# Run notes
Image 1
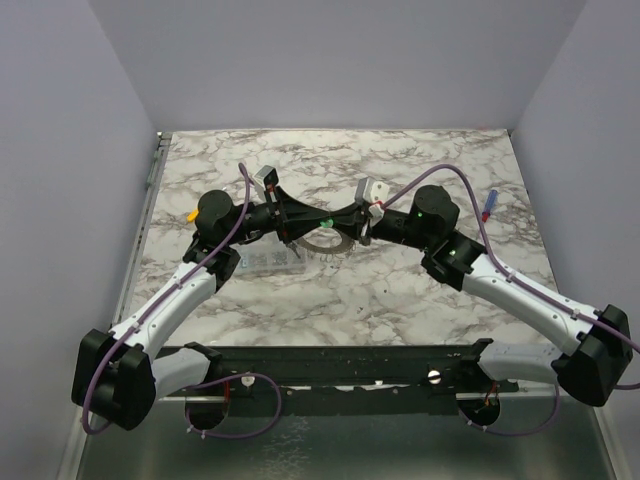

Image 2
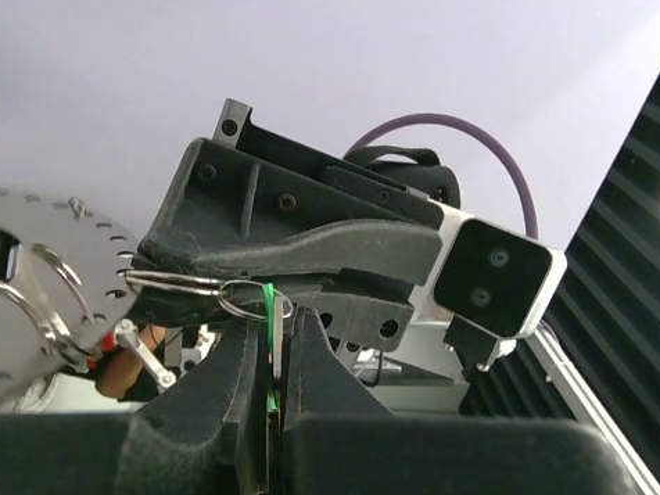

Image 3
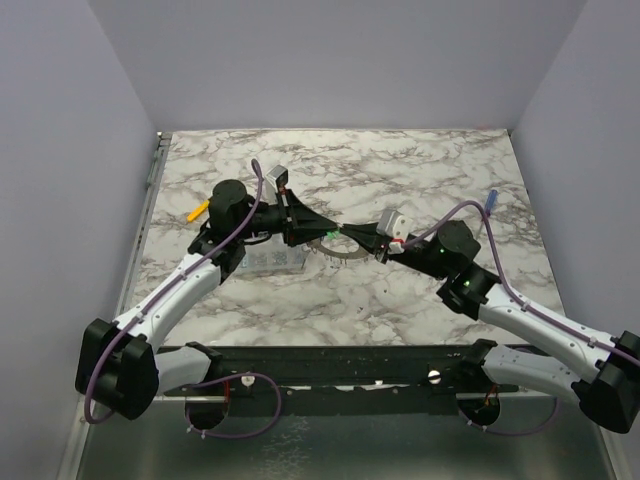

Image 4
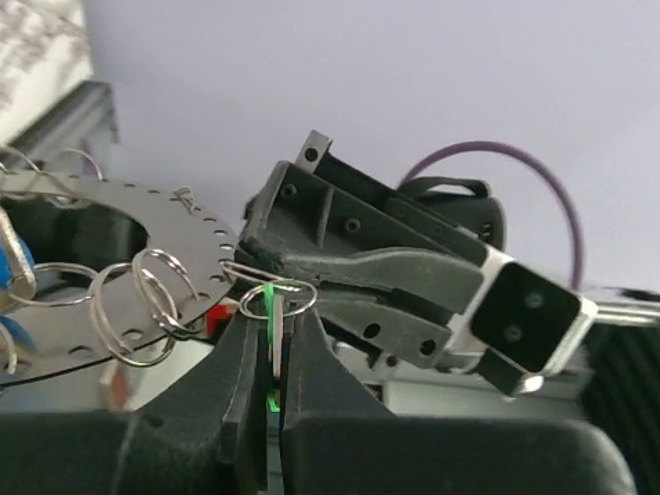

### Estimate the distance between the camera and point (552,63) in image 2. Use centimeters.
78.4cm

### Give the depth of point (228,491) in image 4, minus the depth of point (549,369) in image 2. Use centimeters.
-83.7cm

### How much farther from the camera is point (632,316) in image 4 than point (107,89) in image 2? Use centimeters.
20.1cm

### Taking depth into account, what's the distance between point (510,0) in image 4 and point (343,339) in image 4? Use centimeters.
58.8cm

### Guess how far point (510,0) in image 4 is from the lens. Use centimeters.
67.1cm

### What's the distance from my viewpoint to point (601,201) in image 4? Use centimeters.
83.6cm

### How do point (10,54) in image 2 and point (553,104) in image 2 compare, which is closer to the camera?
Point (10,54) in image 2

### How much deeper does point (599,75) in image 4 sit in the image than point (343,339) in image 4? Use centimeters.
47.6cm

